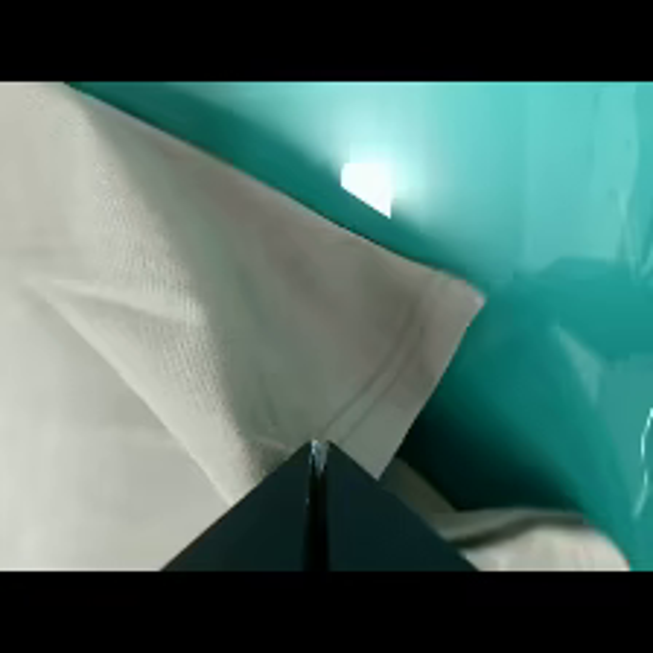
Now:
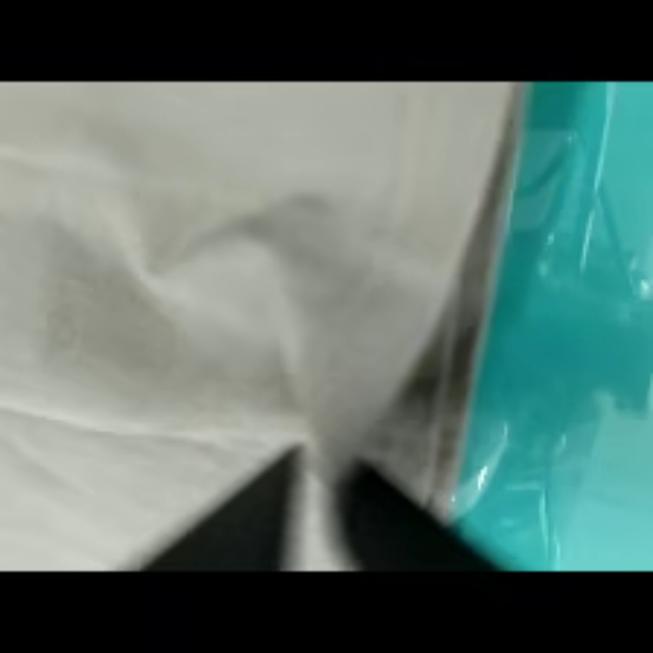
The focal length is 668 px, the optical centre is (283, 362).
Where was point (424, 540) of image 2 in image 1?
on the gripper
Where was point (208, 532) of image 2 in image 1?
on the gripper
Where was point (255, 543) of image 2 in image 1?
on the gripper
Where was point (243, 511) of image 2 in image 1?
on the gripper
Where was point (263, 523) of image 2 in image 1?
on the gripper
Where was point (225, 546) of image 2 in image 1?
on the gripper
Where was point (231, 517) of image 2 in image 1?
on the gripper
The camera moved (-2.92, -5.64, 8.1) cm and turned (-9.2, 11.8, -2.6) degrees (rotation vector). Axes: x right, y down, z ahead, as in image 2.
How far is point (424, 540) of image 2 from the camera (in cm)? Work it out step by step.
Same point in image 1: it moves with the camera, so can't triangulate
Estimated depth: about 11.1 cm
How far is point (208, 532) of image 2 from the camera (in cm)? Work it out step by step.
Same point in image 1: it moves with the camera, so can't triangulate
Estimated depth: about 11.7 cm
